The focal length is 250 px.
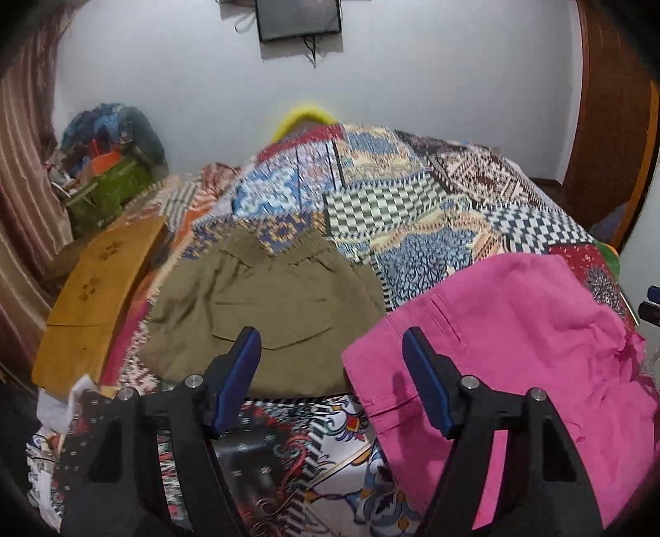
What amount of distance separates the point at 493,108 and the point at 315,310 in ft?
5.727

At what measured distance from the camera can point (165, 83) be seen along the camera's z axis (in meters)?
0.889

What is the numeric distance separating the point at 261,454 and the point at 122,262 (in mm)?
549

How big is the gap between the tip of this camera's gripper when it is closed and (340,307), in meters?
0.125

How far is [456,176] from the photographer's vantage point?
394 millimetres

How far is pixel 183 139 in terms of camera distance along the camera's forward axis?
1.153 m

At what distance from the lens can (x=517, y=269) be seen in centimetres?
16.6

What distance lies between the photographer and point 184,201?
0.689 metres

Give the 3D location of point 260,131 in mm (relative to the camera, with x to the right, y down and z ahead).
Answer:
(-387, -735, 1215)

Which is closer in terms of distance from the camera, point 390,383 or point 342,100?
point 390,383

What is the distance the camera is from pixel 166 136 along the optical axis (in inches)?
43.75

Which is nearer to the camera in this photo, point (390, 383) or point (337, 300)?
point (390, 383)

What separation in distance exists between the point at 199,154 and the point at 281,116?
20.64 inches

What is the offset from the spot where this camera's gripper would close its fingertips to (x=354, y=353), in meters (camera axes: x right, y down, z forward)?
(0.016, 0.025, 0.037)

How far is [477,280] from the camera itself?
161 mm

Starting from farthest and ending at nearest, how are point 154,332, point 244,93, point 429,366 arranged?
point 244,93 → point 154,332 → point 429,366

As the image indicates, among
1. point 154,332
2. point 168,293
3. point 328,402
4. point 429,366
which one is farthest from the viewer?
point 168,293

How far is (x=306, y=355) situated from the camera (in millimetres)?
216

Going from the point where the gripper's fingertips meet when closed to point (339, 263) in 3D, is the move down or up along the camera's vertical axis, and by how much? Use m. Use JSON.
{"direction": "up", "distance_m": 0.038}

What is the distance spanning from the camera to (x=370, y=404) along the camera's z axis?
0.453ft

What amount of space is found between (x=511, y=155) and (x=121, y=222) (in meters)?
2.279

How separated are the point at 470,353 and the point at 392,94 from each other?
4.659 ft

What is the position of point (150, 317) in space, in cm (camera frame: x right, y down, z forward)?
(-22.2, 6.3, 25.0)

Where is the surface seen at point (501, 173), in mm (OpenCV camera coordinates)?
(351, -191, 410)

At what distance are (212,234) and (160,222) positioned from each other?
10.77 inches

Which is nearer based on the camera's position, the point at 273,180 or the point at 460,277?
the point at 460,277

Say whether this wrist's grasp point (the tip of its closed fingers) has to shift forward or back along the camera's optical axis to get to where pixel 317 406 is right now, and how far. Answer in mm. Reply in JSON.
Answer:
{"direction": "forward", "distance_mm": 56}
